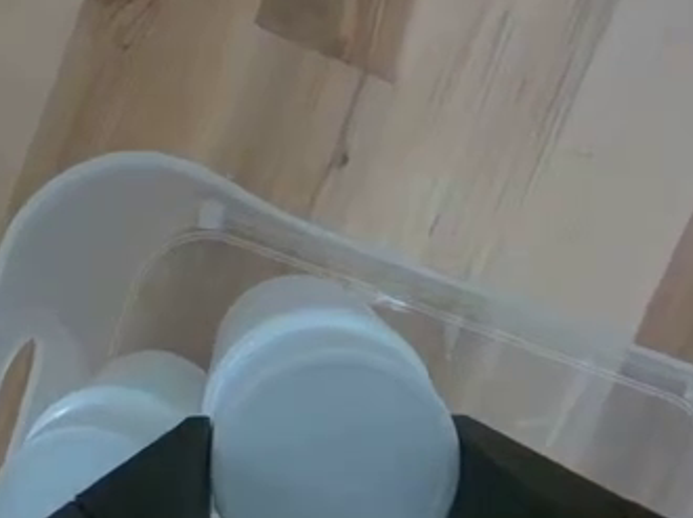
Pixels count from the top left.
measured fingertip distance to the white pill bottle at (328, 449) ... 1.2 centimeters
